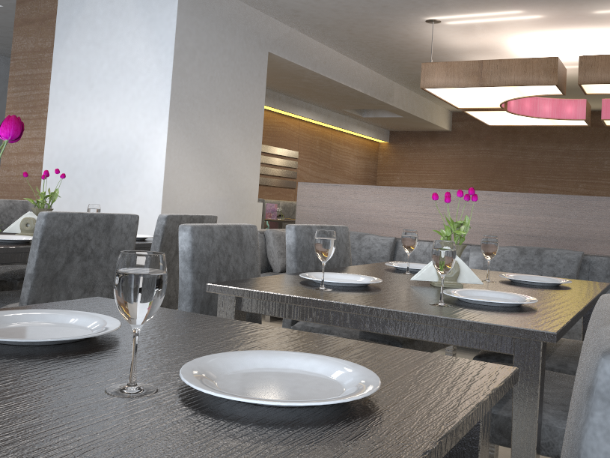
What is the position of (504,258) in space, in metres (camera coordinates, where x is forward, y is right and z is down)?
(4.37, 1.31, 0.20)

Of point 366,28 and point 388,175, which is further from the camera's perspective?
point 388,175

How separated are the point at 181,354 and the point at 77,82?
16.0ft

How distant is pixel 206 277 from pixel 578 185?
9202 millimetres

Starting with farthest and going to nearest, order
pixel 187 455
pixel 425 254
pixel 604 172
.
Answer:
pixel 604 172, pixel 425 254, pixel 187 455

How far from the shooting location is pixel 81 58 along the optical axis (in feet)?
17.2

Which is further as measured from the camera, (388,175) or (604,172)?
(388,175)

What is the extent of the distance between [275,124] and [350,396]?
7936mm

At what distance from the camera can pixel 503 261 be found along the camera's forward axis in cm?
436

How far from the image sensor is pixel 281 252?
15.4 ft

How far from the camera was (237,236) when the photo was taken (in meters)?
1.94

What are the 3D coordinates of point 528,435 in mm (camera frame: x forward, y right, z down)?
(1237, 408, 372)

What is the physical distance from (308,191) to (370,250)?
87cm

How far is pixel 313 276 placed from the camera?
1.77 meters

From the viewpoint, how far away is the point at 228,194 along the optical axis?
5.52 m

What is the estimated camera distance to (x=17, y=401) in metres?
0.64

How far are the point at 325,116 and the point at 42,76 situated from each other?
4504mm

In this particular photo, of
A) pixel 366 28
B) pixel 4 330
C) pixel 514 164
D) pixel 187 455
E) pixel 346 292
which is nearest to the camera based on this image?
pixel 187 455

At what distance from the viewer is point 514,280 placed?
2.03 metres

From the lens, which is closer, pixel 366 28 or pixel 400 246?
pixel 400 246

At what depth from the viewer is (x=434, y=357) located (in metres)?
0.93

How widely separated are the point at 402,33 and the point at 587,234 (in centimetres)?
273

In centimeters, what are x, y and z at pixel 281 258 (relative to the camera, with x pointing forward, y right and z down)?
(469, -16, 20)
